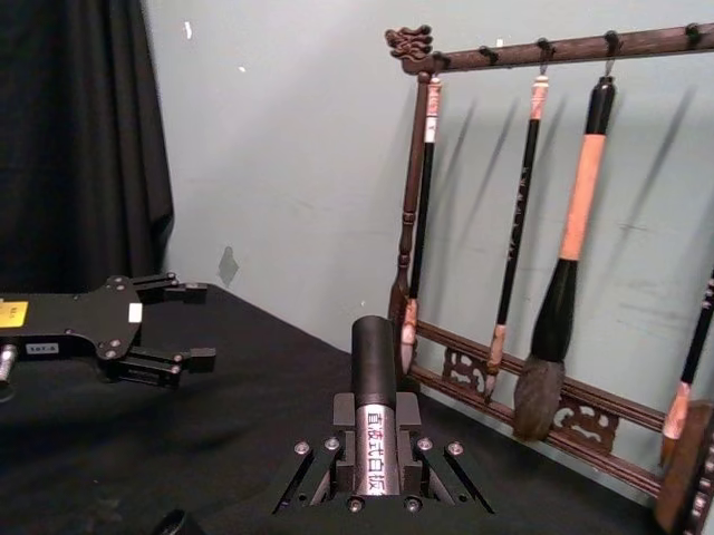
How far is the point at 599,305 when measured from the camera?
351 mm

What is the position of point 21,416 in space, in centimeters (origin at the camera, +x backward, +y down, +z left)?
(-40.4, 13.8, 30.9)

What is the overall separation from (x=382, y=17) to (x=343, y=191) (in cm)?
19.6

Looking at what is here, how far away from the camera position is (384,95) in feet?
1.579

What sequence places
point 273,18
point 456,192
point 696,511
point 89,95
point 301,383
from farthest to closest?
point 89,95 > point 273,18 > point 301,383 > point 456,192 > point 696,511

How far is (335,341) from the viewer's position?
0.594 meters

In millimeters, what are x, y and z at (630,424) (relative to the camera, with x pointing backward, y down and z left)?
(-338, 122, -215)

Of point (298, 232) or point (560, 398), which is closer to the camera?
point (560, 398)

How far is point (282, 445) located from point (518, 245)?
0.263 metres

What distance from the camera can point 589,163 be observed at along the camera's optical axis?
0.907 feet

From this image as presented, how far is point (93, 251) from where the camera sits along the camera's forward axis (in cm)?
88.0

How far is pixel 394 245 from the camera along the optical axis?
19.74 inches

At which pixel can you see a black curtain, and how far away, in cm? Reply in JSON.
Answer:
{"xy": [78, 133], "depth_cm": 81.6}

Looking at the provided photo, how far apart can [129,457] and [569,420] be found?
0.351 m

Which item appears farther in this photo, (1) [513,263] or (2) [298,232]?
(2) [298,232]

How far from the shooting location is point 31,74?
0.752 metres

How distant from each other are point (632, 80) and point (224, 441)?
435 mm

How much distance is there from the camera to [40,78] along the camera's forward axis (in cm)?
76.3
